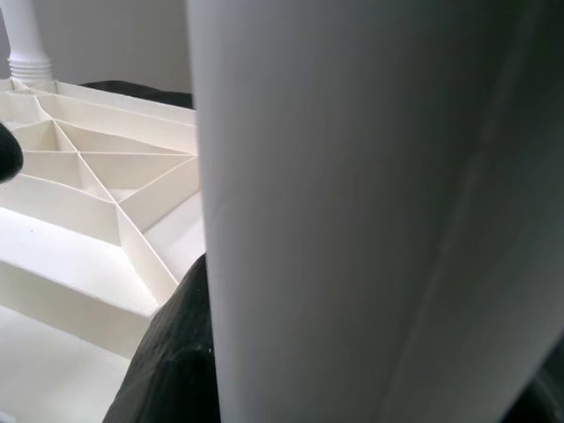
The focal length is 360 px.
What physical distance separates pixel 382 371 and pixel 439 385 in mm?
12

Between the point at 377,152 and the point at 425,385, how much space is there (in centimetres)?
4.6

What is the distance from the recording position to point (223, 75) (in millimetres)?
55

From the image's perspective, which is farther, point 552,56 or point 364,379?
point 364,379

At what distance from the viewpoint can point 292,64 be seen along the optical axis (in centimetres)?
4.9

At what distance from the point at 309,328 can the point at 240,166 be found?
1.17 inches

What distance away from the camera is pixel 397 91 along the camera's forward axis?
4.6 cm

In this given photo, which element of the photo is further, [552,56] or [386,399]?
[386,399]

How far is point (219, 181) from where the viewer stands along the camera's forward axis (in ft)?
0.208

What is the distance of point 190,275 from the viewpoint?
79mm

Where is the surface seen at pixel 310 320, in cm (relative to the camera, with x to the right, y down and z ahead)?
(0.5, 1.9, 6.0)

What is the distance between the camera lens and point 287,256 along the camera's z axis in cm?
5.8

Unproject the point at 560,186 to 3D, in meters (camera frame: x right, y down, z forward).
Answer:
(0.040, -0.003, 0.051)

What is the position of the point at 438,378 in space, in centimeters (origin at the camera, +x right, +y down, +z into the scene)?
(2.9, 3.1, 6.5)

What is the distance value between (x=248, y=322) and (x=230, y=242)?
1.5 centimetres

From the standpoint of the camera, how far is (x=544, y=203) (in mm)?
52

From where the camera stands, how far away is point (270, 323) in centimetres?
6.3

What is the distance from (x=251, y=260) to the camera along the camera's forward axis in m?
0.063
